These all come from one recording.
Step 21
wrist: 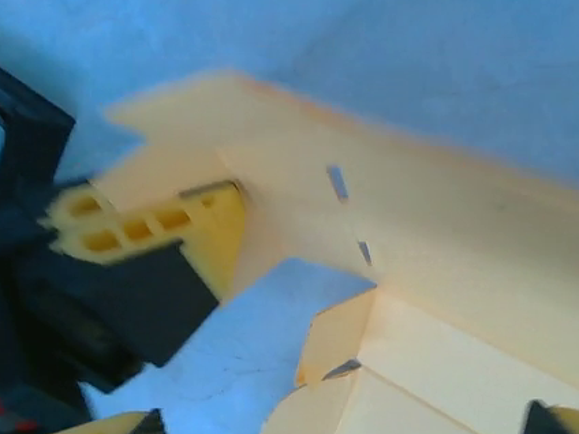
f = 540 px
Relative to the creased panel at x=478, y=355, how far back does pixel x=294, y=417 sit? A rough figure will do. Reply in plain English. 0.04 m behind.
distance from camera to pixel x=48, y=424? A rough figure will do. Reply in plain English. Maybe 0.15 m.
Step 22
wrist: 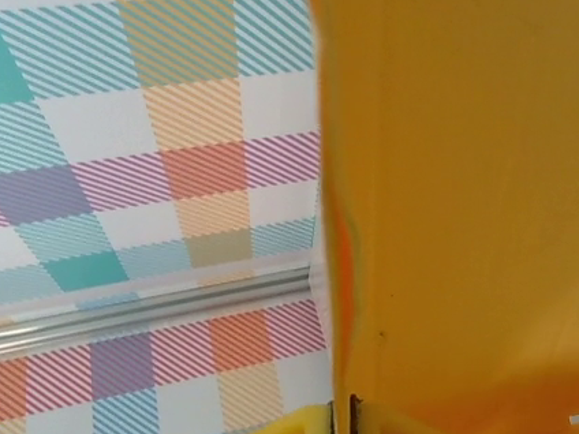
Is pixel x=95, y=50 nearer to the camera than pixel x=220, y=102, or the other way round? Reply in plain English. Should be pixel x=95, y=50.
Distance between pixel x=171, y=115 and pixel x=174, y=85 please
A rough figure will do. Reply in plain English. 0.04 m or so.
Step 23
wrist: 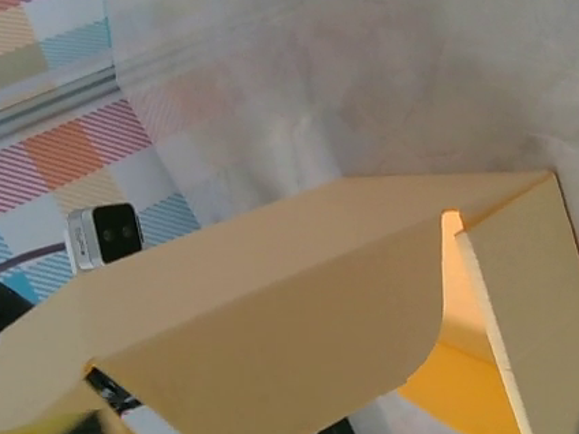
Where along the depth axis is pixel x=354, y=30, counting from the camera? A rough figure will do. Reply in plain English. 0.22 m.
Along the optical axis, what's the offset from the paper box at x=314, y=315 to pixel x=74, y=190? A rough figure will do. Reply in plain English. Pixel x=74, y=190 is 0.71 m farther back.
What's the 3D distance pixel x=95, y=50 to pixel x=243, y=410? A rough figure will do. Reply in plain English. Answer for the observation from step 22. Just about 0.53 m.
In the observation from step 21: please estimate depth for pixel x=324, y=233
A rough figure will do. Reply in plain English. Around 0.22 m.
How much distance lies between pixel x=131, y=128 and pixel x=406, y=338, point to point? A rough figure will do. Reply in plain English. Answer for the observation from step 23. Roughly 0.81 m.
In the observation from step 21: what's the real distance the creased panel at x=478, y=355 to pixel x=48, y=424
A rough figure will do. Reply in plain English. Just about 0.16 m.
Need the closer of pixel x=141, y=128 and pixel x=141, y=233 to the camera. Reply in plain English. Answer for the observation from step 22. Should be pixel x=141, y=128.
